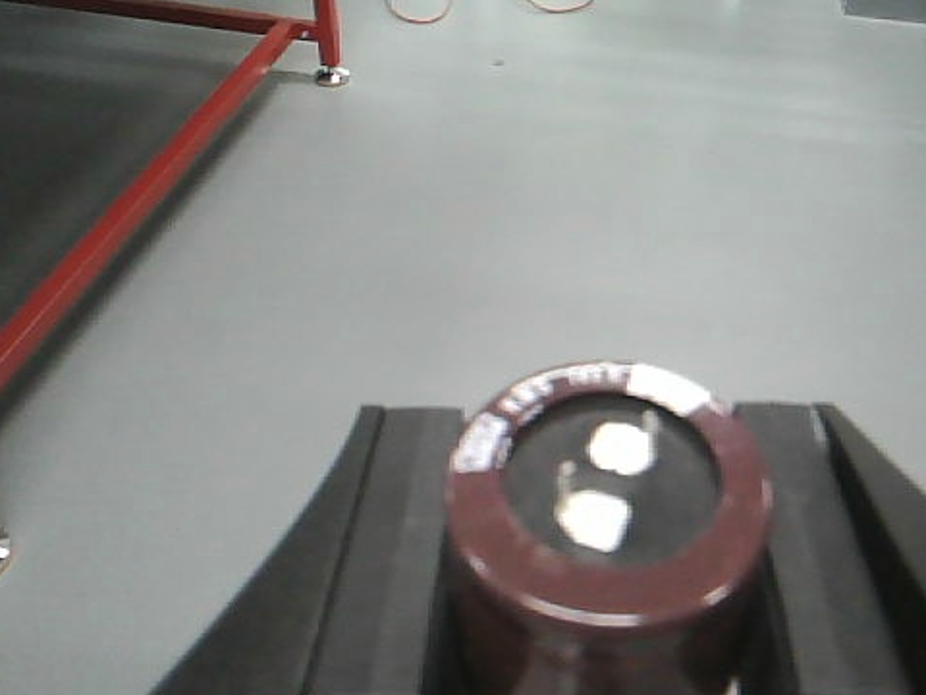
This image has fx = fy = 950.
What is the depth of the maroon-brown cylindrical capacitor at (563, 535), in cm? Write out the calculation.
Physical size ≈ 2.9 cm
Opposite edges: (450, 535), (766, 535)
Size in the image = 766 - 450 = 316 px
Distance from the camera = focal length * physical size / size in the image = 950 * 2.9 / 316 = 8.7 cm
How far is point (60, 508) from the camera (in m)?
1.300
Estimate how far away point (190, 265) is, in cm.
176.9
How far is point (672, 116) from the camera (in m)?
2.357
